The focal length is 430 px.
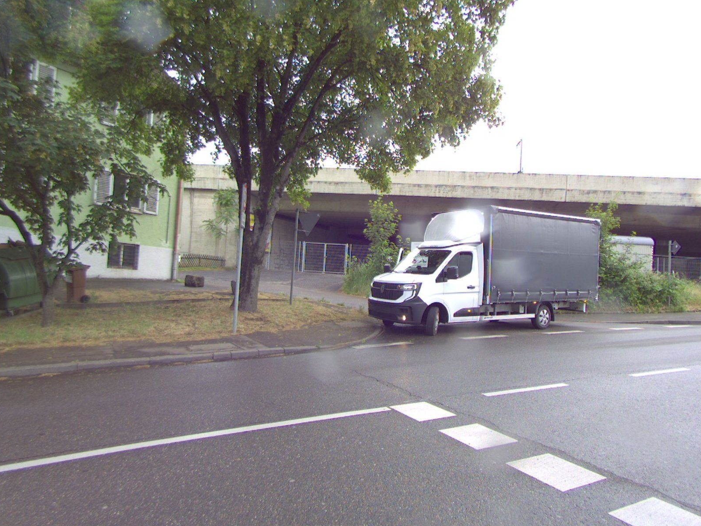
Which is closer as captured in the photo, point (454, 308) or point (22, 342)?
point (22, 342)

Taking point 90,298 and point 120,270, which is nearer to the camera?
point 90,298

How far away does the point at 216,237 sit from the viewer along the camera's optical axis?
105ft

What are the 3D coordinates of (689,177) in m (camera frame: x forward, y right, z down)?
(28.42, 21.64, -5.22)

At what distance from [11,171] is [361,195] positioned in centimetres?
2578

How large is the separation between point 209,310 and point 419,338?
5158mm

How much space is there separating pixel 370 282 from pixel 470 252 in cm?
270

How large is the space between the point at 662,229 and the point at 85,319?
39.0 meters

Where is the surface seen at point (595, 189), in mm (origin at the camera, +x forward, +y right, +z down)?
(28956, 16028, -4619)

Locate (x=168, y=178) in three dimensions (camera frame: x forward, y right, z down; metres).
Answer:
(17.73, -7.58, -3.36)

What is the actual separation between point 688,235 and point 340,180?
98.6ft

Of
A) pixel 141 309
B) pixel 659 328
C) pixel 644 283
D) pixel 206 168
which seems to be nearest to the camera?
pixel 141 309

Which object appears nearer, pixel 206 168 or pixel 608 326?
pixel 608 326

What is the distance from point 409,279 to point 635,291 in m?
13.4

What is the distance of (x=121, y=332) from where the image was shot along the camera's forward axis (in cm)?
843

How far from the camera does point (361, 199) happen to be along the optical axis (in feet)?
109

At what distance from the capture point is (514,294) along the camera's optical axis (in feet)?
39.8

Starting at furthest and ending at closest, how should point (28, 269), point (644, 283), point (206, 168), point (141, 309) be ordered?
point (206, 168) → point (644, 283) → point (141, 309) → point (28, 269)

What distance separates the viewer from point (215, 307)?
10831mm

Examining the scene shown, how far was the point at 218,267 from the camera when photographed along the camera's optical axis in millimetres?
28287

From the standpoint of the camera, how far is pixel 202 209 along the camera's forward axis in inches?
1266

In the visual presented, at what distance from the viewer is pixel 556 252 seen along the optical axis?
13.0 meters

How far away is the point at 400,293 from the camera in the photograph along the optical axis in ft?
34.5
